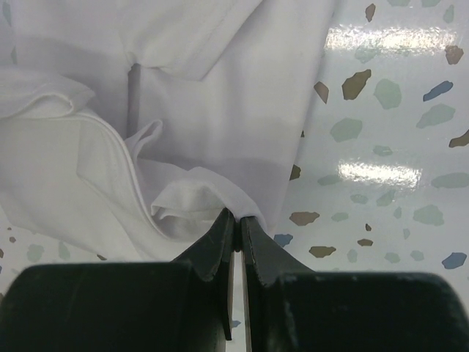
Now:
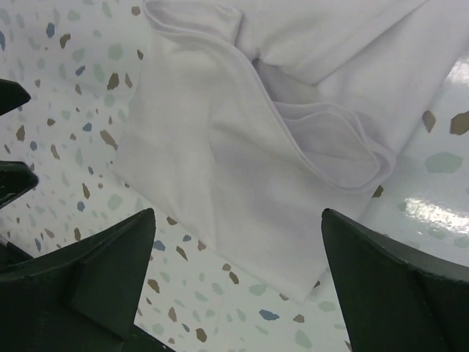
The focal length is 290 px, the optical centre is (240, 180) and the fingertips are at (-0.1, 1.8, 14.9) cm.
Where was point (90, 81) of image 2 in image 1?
out of view
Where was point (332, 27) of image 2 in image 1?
[201, 17]
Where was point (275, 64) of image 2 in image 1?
[155, 66]
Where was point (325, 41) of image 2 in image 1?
[197, 32]
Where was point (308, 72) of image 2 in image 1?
[190, 69]
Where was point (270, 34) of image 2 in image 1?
[138, 33]
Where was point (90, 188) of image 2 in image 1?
[2, 244]
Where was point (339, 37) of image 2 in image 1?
[211, 26]
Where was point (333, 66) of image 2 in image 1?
[214, 56]
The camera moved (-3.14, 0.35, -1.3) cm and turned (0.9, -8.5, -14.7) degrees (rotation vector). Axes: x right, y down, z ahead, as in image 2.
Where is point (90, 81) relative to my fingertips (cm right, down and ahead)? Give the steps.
Match in image 1: out of view, so can't triangulate
Estimated depth ≈ 29.0 cm
Right of the camera ≈ -15.2 cm
Down from the camera ≈ -10.1 cm
Offset = (right, down, depth) - fingertips = (-15.2, -10.1, 29.0) - (-0.1, 1.8, 14.9) = (-15.1, -11.9, 14.1) cm
Between the fingers? no
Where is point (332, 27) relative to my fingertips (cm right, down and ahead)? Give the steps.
Match in image 1: (201, 17)
Lens distortion: small
With the camera's turn undone = (201, 17) rotated by (-0.9, 8.5, 14.7) degrees = (286, 24)
Shift in x = 286 - 332 = -46 px
Pixels from centre = 286 - 240 = 46 px
Depth = (focal length × move right - pixels from centre × move ahead) / shift = (290 × (-3.14) - 46 × (-1.3)) / (-46) = (-910.6 - (-59.8)) / (-46) = -850.8 / (-46) = 18.5 cm
Right of the camera ≈ 6.0 cm
Down from the camera ≈ -9.9 cm
Offset = (right, down, depth) - fingertips = (6.0, -9.9, 18.5) - (-0.1, 1.8, 14.9) = (6.1, -11.7, 3.6) cm
Between the fingers? no
